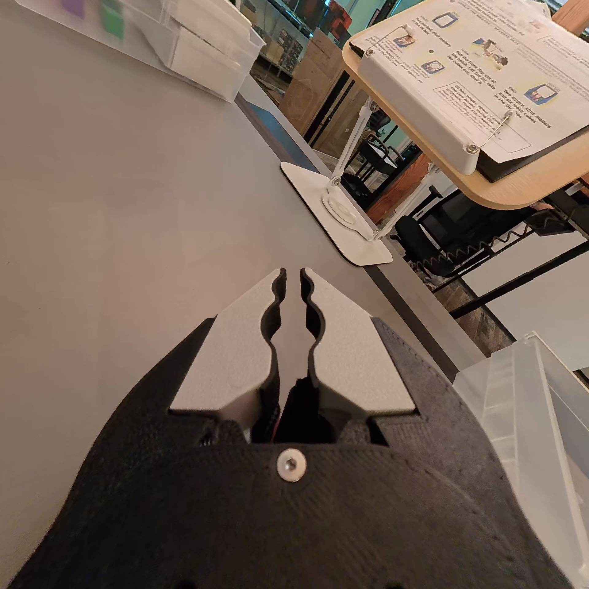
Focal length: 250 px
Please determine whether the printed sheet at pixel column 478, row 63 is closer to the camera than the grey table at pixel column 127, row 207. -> No
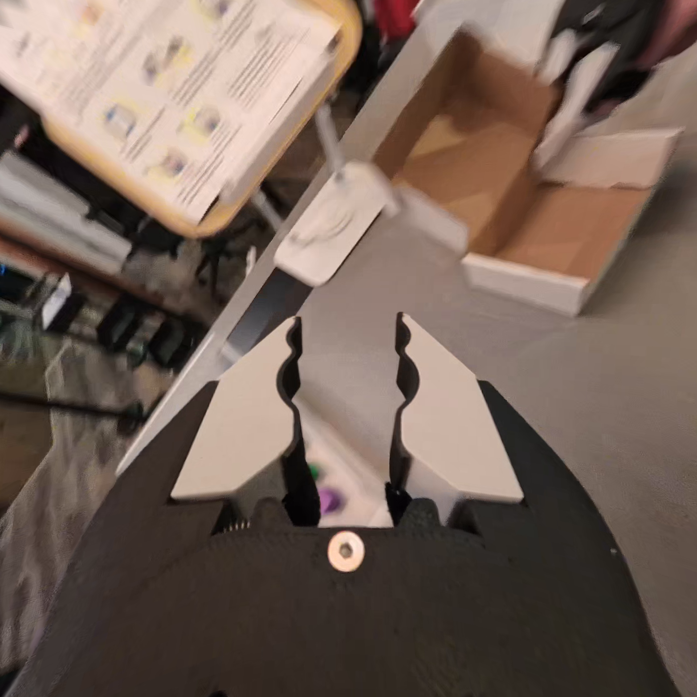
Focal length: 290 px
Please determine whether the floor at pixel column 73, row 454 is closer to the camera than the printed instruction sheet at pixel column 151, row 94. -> No
